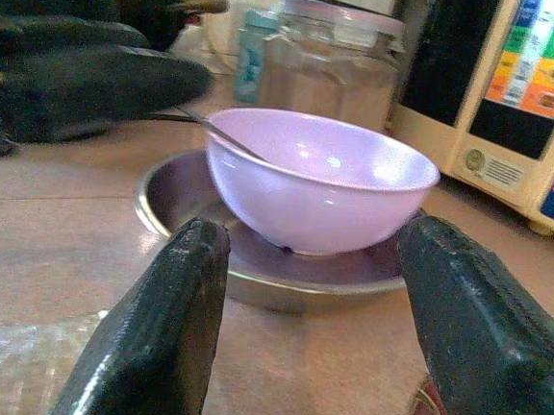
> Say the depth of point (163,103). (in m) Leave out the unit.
0.163
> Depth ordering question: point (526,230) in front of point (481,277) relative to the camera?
no
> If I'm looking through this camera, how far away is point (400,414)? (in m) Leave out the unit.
0.154
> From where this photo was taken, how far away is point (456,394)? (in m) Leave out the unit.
0.072
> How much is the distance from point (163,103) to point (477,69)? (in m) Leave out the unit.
0.294
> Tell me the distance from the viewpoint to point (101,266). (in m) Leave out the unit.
0.207
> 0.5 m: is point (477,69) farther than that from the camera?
no
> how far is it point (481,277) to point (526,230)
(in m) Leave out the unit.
0.319
